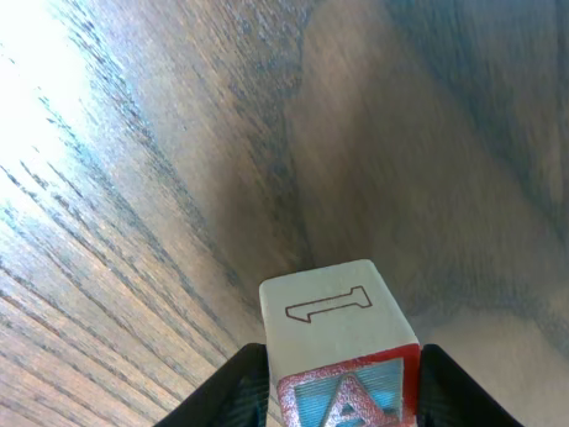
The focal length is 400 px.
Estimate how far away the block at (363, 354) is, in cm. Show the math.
Physical span ≈ 3.0 cm
Edges: (269, 367), (418, 347)
Span in the image = √((418 - 269)² + (367 - 347)²) = 150 px
Distance = focal length · physical span / span in the image = 400 · 3.0 / 150 = 8.0 cm
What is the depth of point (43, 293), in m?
0.08
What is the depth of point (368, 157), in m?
0.09
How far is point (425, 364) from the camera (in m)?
0.08
